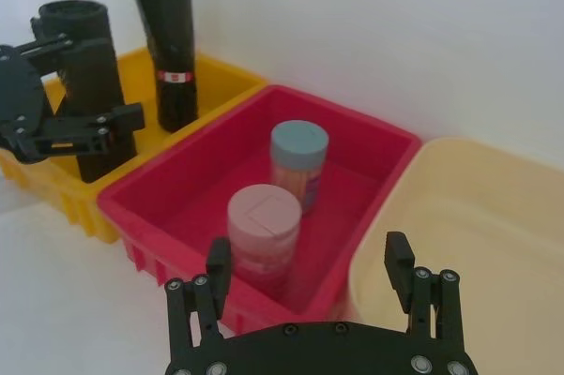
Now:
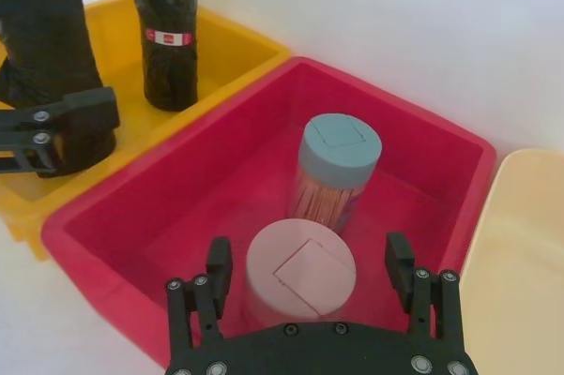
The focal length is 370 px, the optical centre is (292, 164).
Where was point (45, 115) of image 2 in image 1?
[103, 119]
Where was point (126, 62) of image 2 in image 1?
[142, 98]
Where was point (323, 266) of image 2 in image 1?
[277, 209]
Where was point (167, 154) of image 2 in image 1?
[176, 152]
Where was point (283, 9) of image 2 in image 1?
[260, 50]
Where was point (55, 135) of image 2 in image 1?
[110, 130]
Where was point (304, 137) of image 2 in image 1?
[271, 136]
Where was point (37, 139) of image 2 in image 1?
[100, 131]
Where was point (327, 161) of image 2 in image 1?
[286, 150]
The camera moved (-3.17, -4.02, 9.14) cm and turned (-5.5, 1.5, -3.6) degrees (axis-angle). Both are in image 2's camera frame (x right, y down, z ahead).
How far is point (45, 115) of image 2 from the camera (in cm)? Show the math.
Same point in image 1: (103, 119)
Lens distortion: small
Without the rotation = (103, 119) rotated by (5.5, -1.5, 3.6) degrees = (91, 69)
Parallax in x = 91 − 45 = 46 px
Pixels from centre = 91 − 292 = -201 px
Depth = (focal length × move right − pixels from centre × move ahead) ÷ parallax = (370 × (-3.17) − (-201) × 9.14) ÷ 46 = (-1172.9 − (-1837.14)) ÷ 46 = 664.24 ÷ 46 = 14.4 cm
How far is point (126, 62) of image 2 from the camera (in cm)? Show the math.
Same point in image 1: (142, 98)
Lens distortion: small
Without the rotation = (142, 98) rotated by (5.5, -1.5, 3.6) degrees = (133, 50)
Parallax in y = 50 − 62 = -12 px
Pixels from centre = 50 − 164 = -114 px
Depth = (focal length × move down − pixels from centre × move ahead) ÷ parallax = (370 × (-4.02) − (-114) × 9.14) ÷ (-12) = (-1487.4 − (-1041.96)) ÷ (-12) = -445.44 ÷ (-12) = 37.1 cm
